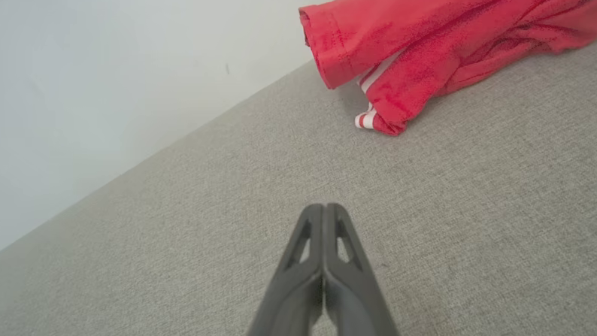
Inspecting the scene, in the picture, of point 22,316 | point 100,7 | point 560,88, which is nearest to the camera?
point 560,88

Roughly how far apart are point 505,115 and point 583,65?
53mm

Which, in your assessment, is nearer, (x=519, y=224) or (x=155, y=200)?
(x=519, y=224)

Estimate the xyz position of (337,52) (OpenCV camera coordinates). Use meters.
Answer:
(0.023, -0.068, 0.218)

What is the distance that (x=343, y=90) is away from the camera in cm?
29.4

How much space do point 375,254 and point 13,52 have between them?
1.756 feet

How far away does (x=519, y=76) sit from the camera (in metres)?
0.206

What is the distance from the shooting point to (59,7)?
46.5 centimetres

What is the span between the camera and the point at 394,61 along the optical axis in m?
0.220

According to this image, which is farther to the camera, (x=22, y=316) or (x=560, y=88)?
(x=22, y=316)

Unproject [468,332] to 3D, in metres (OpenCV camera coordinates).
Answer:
(0.065, 0.063, 0.134)

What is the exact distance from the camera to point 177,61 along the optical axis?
509mm

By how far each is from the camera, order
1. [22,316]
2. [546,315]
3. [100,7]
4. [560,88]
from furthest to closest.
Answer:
[100,7] > [22,316] > [560,88] > [546,315]

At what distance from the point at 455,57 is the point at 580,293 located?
140mm

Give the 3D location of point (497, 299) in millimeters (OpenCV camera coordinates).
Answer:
(77, 51, 136)

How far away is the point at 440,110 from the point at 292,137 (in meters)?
0.111

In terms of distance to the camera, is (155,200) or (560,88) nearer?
(560,88)

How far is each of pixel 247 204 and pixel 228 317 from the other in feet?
0.251

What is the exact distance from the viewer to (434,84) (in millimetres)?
214

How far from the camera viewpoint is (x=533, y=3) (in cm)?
19.6

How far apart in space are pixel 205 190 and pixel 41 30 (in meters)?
0.355

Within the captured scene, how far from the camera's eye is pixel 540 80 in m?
0.196

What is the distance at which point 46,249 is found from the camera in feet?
1.229
